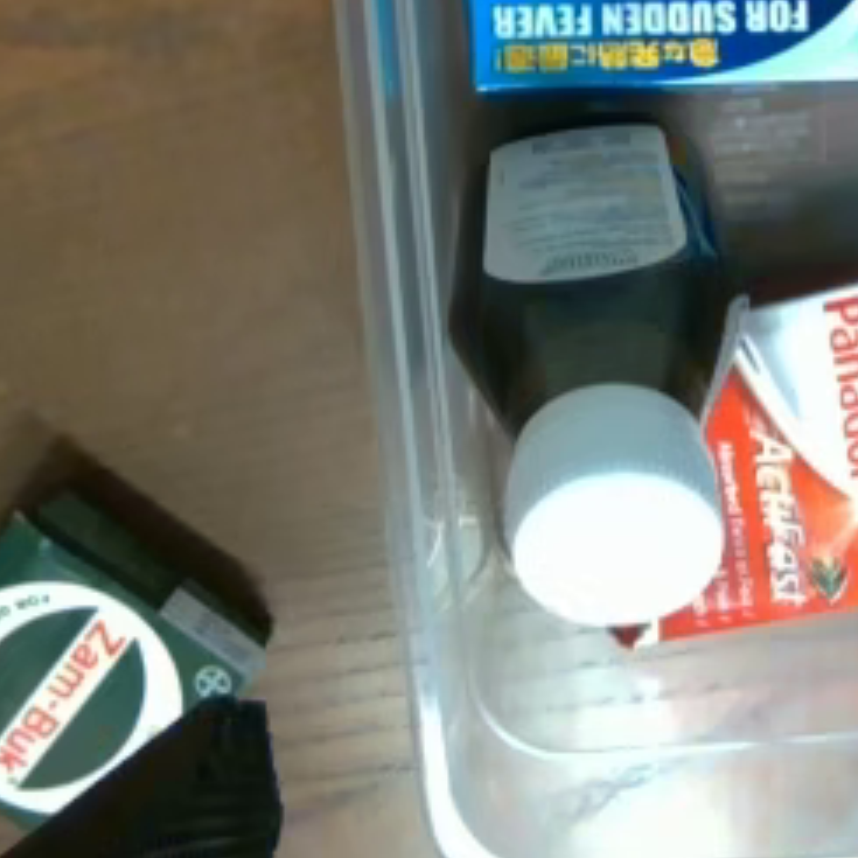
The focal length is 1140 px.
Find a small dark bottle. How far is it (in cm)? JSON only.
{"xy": [597, 288], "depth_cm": 18.0}
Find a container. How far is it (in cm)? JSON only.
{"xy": [642, 772], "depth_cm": 28.4}
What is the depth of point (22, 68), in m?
0.250
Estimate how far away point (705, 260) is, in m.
0.193
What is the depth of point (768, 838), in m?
0.288
